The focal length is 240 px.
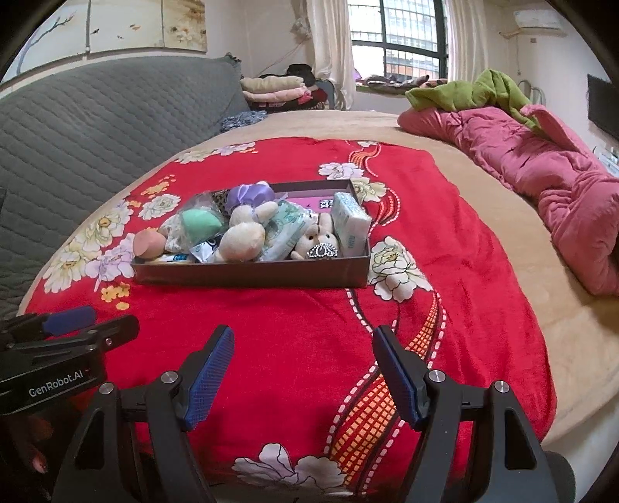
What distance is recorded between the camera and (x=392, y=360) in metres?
0.086

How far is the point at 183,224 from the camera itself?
0.889ft

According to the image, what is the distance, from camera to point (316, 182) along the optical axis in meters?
0.407

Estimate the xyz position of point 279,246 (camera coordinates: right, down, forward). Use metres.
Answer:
(-0.027, -0.019, 0.248)

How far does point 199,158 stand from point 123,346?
66.3 cm

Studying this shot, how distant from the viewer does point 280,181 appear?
0.491m

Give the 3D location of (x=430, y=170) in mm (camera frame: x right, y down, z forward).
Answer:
(312, -238, 504)

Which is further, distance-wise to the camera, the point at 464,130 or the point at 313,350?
the point at 464,130

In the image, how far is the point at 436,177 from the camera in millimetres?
472

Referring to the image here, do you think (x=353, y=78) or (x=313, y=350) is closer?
(x=313, y=350)

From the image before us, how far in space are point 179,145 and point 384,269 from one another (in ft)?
3.643

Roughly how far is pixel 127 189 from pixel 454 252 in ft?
2.932

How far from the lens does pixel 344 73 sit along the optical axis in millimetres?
1941

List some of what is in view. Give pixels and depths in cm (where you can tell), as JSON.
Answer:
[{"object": "cream plush toy", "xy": [242, 236], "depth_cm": 23.2}, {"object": "shallow dark box", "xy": [252, 275], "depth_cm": 24.7}, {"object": "clear bag", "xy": [201, 223]}, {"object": "pink round sponge", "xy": [149, 244], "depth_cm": 26.5}]

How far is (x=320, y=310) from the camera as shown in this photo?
0.766ft

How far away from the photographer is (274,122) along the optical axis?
3.985 feet

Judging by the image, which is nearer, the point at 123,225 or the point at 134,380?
the point at 134,380

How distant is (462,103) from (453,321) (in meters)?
1.036
